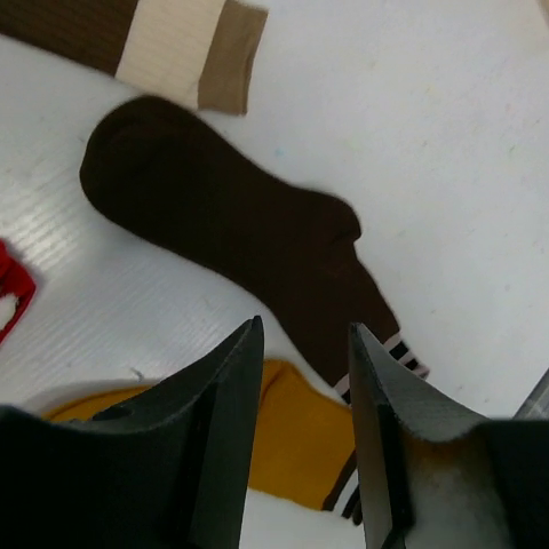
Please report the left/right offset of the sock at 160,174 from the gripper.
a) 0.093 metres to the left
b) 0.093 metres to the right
a)
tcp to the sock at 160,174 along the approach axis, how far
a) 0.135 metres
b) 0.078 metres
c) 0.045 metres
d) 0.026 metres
a)
